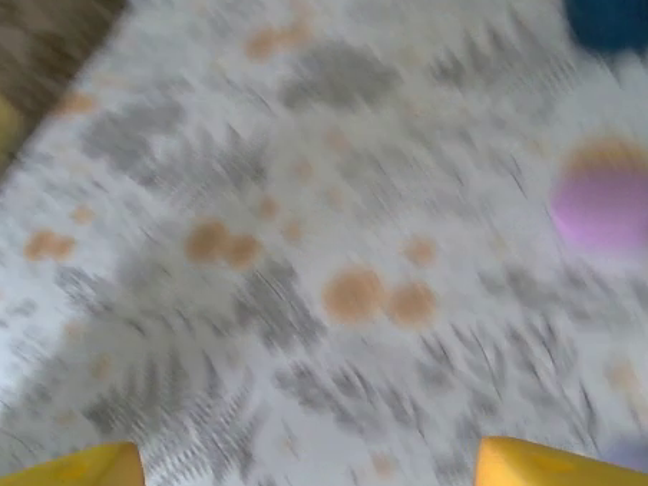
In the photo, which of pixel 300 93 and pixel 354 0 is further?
pixel 354 0

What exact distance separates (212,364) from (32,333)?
0.208 metres

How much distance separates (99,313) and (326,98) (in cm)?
26.7

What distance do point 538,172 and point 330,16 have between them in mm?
289

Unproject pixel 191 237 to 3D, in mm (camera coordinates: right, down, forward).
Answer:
(-112, -5, 467)

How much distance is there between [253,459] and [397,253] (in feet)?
0.527

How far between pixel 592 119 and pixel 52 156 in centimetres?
55.9

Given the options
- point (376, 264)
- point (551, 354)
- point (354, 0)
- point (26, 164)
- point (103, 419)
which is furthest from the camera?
point (26, 164)

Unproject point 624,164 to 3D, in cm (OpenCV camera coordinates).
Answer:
(18.1, -4.7, 34.3)

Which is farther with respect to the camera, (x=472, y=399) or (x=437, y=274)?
(x=437, y=274)

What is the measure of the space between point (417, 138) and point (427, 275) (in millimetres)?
117

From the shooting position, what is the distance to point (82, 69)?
79.7 cm

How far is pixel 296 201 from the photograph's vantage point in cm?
43.8

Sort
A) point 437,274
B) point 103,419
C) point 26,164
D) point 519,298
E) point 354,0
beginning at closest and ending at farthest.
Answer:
1. point 519,298
2. point 437,274
3. point 103,419
4. point 354,0
5. point 26,164

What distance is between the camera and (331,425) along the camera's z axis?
0.331 m

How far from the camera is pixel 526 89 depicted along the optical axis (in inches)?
15.91

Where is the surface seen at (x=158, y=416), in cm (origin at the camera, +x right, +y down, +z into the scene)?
(-11.6, 12.1, 38.5)

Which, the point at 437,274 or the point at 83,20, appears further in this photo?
the point at 83,20

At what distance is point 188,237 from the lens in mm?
468

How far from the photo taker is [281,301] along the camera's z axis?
1.289 feet

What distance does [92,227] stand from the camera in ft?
1.746

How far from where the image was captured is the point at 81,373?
436 mm

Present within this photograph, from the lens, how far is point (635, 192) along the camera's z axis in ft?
0.991
